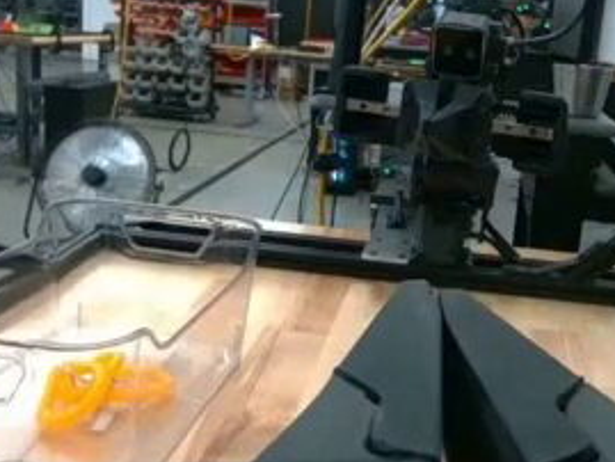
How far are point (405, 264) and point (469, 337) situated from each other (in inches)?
26.02

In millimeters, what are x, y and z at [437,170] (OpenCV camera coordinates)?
(134, -62, 745)

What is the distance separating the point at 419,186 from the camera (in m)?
0.75

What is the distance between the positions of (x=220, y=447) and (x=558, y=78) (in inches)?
31.37

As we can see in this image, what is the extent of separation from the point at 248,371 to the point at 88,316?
16.1 centimetres

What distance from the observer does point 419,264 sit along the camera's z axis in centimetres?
74.9

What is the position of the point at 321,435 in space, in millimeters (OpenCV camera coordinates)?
(1, 18, 66)

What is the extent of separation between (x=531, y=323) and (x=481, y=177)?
6.59 inches

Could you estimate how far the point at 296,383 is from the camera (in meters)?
0.54

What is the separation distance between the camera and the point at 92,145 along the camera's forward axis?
341.9 centimetres

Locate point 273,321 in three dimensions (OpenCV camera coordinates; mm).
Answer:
(-27, 75, 630)

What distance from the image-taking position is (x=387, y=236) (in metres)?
0.77

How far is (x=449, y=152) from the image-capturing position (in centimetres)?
73.5

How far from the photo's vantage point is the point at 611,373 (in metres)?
0.58

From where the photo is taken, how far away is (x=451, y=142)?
730 mm

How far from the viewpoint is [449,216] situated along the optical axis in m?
0.76
